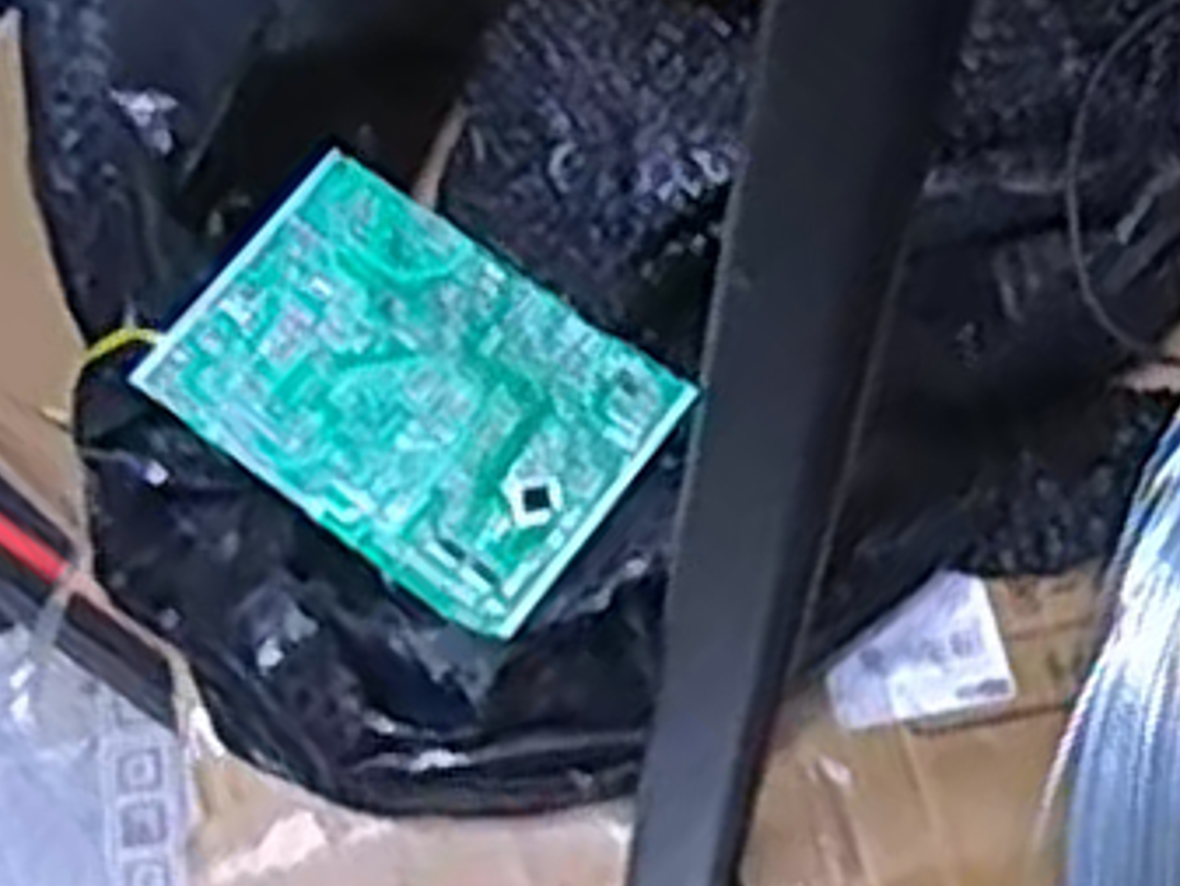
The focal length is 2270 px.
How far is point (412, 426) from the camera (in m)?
0.82
